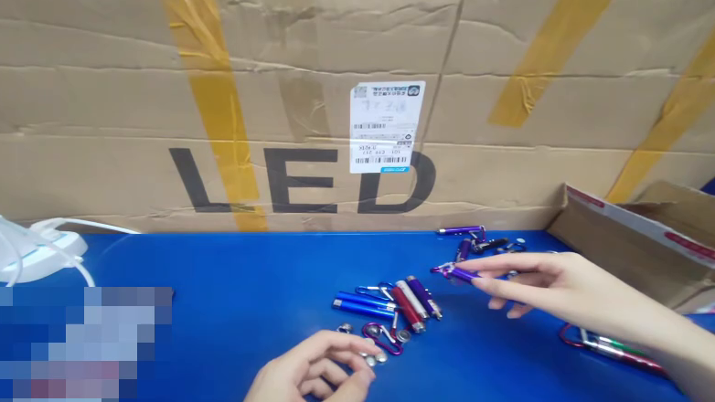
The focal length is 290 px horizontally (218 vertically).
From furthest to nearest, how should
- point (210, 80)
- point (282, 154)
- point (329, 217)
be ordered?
point (329, 217) → point (282, 154) → point (210, 80)

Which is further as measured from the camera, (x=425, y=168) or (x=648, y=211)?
(x=648, y=211)

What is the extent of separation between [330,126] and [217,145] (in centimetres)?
13.8

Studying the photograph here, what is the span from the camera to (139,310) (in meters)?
0.255

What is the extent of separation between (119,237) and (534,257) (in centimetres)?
53.0

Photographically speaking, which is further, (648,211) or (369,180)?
(648,211)

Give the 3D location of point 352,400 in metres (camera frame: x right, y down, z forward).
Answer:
(-0.003, 0.151, 0.148)

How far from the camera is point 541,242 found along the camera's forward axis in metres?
0.443

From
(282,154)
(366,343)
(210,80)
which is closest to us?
(366,343)

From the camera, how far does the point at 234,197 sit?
15.36 inches

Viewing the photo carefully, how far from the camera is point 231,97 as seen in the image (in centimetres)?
31.1

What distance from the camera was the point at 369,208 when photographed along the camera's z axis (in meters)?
0.420

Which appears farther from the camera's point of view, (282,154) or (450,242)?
(450,242)

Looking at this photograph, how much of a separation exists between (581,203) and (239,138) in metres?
0.448

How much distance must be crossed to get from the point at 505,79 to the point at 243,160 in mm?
306

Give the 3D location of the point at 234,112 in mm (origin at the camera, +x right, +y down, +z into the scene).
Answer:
(-134, -125, 320)

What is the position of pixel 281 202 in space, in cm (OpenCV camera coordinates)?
(-10.8, 0.4, 40.0)

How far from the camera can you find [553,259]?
0.725 feet

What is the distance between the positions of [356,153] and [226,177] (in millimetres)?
172

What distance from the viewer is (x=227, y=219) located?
1.360 ft

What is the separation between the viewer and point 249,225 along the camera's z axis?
423mm

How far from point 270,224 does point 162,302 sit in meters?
0.190

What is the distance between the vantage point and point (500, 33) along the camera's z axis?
0.965ft
